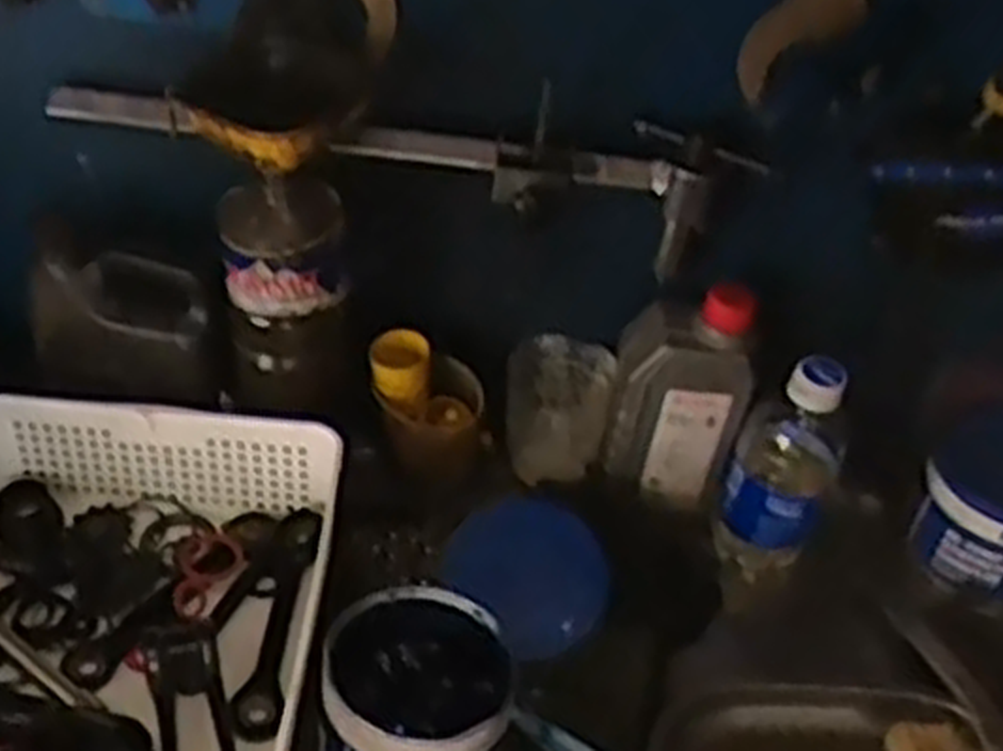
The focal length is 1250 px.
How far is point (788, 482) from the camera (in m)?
0.748
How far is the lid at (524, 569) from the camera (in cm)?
79.5
